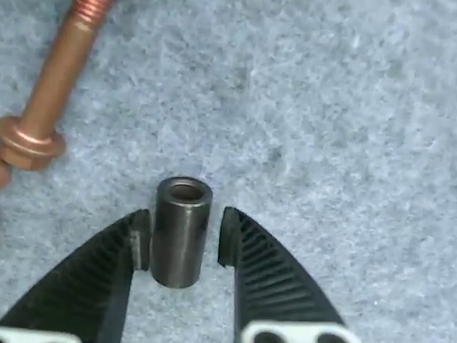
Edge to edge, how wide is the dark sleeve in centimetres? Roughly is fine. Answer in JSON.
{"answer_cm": 2}
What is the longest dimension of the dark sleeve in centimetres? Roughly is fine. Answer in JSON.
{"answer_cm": 3}
